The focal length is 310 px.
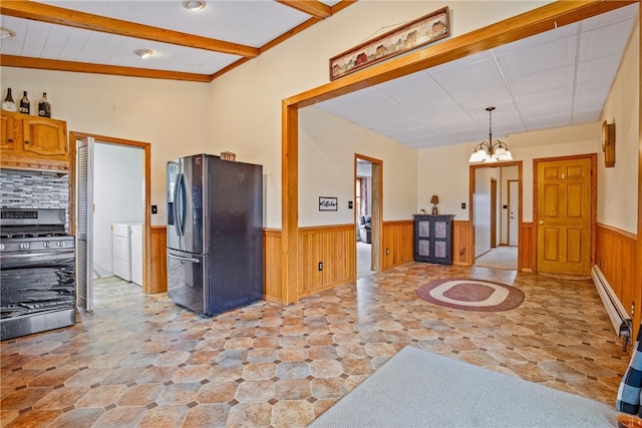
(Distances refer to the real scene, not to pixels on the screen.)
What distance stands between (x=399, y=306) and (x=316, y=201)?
69.2 inches

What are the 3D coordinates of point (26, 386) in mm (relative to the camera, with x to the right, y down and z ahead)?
(-1967, 1153, 2080)

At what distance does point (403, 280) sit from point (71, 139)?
4.96 m

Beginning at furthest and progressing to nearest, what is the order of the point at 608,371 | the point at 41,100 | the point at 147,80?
the point at 147,80 → the point at 41,100 → the point at 608,371

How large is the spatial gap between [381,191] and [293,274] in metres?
2.81

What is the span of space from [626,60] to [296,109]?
129 inches

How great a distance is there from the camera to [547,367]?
229 centimetres

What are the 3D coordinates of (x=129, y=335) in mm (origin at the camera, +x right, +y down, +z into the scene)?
(-1784, 1133, 2906)

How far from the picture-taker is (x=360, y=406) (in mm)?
1839

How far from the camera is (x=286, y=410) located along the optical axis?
1824 millimetres

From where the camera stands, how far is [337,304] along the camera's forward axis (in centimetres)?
383

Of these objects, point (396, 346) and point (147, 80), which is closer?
point (396, 346)

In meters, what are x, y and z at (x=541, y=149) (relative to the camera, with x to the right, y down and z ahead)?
(4.05, -1.18, 5.73)

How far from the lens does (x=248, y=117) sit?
4.23 m

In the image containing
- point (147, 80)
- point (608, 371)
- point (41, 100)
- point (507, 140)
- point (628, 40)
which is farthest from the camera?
point (507, 140)

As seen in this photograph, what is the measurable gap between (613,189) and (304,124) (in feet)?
12.7

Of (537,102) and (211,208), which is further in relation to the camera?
(537,102)

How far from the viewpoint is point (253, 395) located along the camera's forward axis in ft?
6.48

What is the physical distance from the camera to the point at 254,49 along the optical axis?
3.98 m

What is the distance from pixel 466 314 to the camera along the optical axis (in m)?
3.45

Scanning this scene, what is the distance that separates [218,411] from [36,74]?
4015 mm

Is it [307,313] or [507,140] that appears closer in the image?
[307,313]

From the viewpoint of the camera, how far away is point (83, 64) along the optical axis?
3.69 metres
